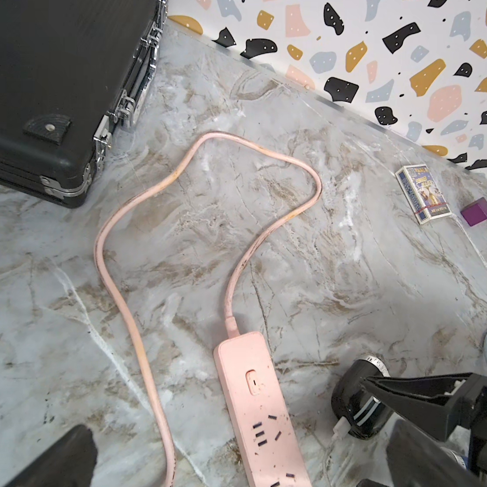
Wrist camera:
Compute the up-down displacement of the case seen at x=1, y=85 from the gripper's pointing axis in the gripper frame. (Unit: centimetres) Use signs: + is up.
+10.3
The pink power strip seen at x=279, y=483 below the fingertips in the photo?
yes
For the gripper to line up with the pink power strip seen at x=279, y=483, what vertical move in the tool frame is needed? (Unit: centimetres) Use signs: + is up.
-15.3
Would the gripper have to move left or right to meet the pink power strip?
right
